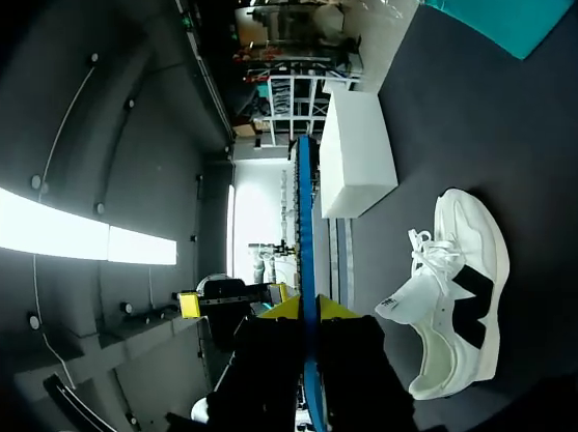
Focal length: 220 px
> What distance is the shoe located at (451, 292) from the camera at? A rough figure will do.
18cm.
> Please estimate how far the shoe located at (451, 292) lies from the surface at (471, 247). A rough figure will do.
6cm.
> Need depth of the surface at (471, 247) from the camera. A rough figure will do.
19cm.
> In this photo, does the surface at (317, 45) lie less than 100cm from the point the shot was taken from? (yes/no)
No.
